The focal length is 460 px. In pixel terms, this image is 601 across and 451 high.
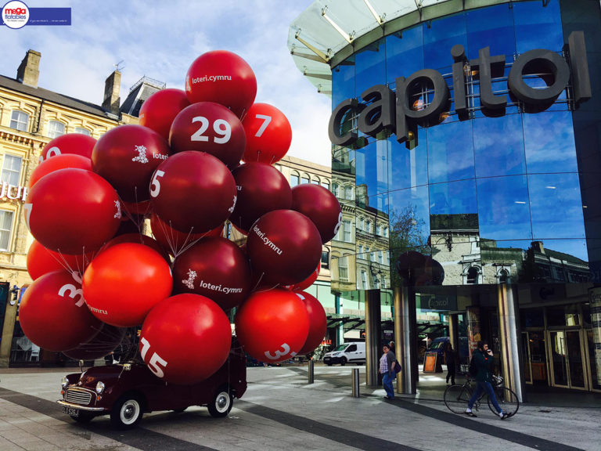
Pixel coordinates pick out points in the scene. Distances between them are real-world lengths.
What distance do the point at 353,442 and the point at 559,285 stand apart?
1199 cm

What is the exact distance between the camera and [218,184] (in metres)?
5.82

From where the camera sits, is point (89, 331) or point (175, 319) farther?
point (89, 331)

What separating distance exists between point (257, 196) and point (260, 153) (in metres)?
1.36

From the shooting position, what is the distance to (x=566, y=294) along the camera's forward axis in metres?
16.8

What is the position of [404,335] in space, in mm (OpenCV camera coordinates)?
(3626, 3816, 16125)

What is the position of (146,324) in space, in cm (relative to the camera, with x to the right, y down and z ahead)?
(-189, 122, 572)

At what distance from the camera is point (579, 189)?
45.4 feet

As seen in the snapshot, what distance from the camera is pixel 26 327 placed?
651 centimetres

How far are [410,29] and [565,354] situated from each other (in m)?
13.7

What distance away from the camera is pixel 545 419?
10.8 metres

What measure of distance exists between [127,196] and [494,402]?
29.7 ft

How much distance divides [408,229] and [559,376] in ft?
30.0

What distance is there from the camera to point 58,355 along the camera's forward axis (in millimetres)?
27047

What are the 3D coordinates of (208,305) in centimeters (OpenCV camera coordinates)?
(-117, 102, 592)

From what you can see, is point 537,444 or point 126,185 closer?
point 126,185

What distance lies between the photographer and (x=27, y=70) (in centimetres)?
3259

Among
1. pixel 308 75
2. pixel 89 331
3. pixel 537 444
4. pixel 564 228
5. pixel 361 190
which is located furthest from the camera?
pixel 308 75

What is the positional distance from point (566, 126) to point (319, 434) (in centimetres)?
1177

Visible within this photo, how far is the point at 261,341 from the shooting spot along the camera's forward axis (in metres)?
6.39

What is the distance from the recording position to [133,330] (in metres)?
7.38

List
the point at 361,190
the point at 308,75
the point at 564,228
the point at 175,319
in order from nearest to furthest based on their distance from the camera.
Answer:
the point at 175,319 < the point at 564,228 < the point at 361,190 < the point at 308,75

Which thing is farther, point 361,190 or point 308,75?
point 308,75
